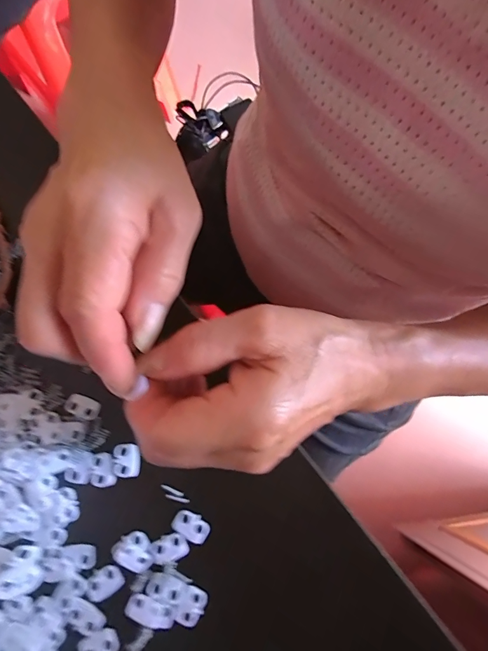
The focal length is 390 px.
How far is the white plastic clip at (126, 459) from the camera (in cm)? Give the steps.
Endpoints: (125, 444), (125, 478)
True span ≈ 2.1 cm
Span in pixels = 478 − 444 = 34 px
Distance from the camera = focal length × true span / span in pixels = 390 × 2.1 / 34 = 24.1 cm
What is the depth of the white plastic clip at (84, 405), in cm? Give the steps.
Endpoints: (66, 401), (98, 415)
True span ≈ 2.2 cm
Span in pixels = √((98 − 66)² + (415 − 401)²) = 35 px
Distance from the camera = focal length × true span / span in pixels = 390 × 2.2 / 35 = 24.5 cm
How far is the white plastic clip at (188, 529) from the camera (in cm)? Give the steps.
Endpoints: (176, 514), (207, 537)
True span ≈ 2.2 cm
Span in pixels = √((207 − 176)² + (537 − 514)²) = 39 px
Distance from the camera = focal length × true span / span in pixels = 390 × 2.2 / 39 = 22.0 cm
